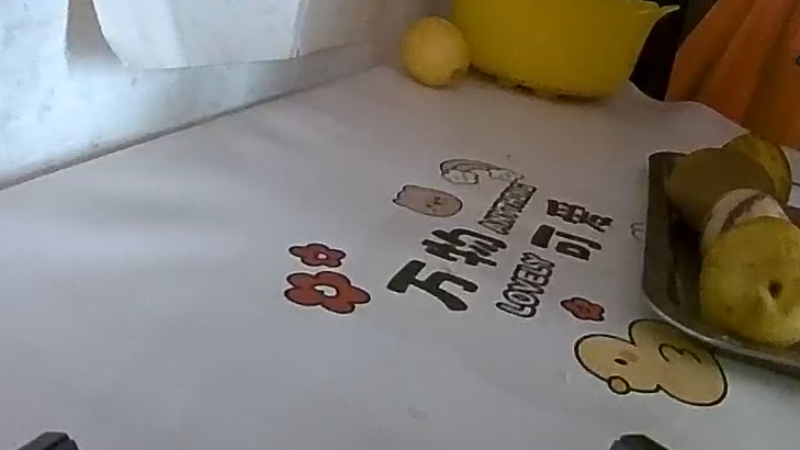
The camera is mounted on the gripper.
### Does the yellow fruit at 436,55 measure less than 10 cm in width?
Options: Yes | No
Yes

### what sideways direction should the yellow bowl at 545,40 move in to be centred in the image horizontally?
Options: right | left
left

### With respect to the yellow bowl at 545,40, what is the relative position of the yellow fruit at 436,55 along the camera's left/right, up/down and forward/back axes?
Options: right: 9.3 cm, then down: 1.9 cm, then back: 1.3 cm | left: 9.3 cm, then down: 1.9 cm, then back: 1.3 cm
left: 9.3 cm, then down: 1.9 cm, then back: 1.3 cm

